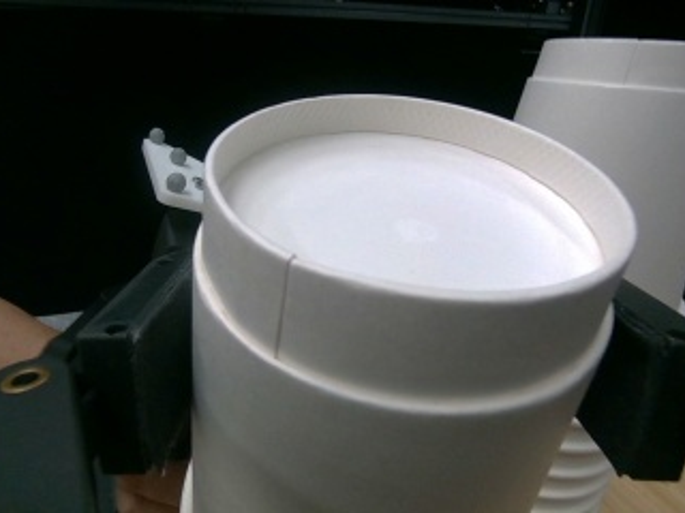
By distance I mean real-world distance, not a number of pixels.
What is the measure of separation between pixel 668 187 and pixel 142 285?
17.1cm

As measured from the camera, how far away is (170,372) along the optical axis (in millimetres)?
77

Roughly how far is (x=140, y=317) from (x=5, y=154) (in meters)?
1.140

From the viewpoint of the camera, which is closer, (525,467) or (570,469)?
(525,467)

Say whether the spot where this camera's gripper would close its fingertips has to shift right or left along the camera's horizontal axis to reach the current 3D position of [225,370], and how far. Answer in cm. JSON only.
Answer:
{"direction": "left", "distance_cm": 2.0}

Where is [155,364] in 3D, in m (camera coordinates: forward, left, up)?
(0.072, 0.030, -0.017)

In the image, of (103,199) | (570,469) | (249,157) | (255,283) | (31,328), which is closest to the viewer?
(255,283)

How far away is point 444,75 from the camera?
124.0cm

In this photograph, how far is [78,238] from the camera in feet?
3.550

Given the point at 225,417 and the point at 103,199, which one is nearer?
the point at 225,417

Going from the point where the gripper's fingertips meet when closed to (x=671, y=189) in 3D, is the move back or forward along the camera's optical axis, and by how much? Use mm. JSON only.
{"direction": "forward", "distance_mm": 51}

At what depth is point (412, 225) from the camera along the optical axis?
0.075 m

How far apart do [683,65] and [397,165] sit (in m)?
0.128

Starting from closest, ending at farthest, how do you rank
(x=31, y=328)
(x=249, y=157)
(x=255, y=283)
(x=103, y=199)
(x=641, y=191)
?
(x=255, y=283), (x=249, y=157), (x=641, y=191), (x=31, y=328), (x=103, y=199)

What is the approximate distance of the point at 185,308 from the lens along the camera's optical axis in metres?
0.082

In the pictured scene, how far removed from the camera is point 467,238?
0.074 m

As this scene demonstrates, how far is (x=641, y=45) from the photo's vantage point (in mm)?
155

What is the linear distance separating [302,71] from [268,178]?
43.76 inches

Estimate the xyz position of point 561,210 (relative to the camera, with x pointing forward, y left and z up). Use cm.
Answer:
(8.3, -3.8, 0.8)

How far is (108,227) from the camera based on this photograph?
1094 mm

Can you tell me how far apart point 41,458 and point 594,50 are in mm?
188

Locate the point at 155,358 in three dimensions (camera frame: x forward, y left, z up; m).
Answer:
(0.072, 0.030, -0.016)

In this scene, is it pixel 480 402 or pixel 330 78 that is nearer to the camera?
pixel 480 402

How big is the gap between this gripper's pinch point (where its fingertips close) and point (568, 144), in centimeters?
10.6

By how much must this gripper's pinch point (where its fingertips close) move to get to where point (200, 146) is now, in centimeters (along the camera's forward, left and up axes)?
(97.5, 34.2, 26.8)

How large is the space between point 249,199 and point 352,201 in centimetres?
1.7

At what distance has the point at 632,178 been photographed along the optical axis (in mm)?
163
